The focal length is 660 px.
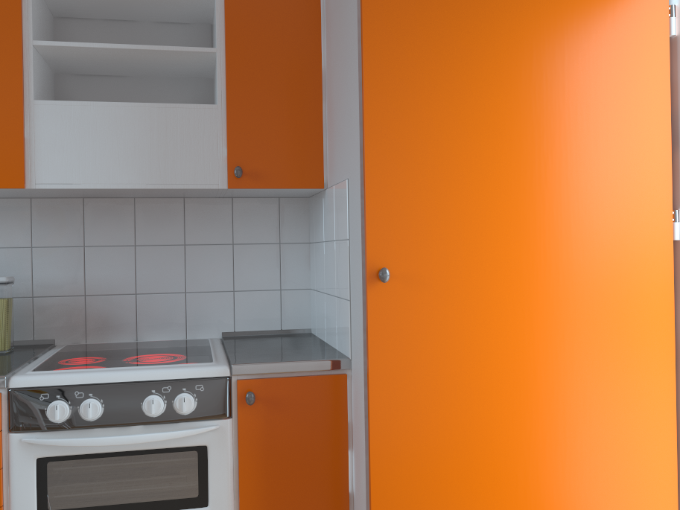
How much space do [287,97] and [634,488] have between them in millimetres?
1623

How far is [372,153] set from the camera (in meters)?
1.77

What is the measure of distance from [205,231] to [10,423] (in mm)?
1029

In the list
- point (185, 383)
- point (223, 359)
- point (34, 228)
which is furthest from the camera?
point (34, 228)

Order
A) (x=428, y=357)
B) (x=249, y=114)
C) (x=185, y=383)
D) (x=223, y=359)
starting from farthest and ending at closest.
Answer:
(x=249, y=114)
(x=223, y=359)
(x=185, y=383)
(x=428, y=357)

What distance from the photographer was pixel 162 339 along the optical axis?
8.35ft

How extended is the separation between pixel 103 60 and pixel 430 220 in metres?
1.34

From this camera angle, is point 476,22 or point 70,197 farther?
point 70,197

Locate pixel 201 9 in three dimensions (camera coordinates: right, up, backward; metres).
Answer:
(-0.51, 0.91, -2.42)

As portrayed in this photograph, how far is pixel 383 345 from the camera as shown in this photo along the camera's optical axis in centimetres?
178

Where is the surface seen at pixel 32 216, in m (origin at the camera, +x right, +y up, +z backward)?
(-1.15, 0.14, -2.44)

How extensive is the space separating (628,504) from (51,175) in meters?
2.01

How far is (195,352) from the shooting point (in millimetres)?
2190

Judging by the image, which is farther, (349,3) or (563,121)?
(349,3)

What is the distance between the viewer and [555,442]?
184 cm

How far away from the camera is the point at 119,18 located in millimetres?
2500

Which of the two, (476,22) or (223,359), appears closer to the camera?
(476,22)

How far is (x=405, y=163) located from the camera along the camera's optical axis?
70.2 inches

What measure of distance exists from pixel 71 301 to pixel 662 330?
2012 mm

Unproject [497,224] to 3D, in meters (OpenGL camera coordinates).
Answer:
(0.43, 0.08, -1.82)

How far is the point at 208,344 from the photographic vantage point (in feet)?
7.82

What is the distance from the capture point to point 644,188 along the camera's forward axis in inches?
73.7

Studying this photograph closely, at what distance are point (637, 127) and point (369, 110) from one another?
29.9 inches
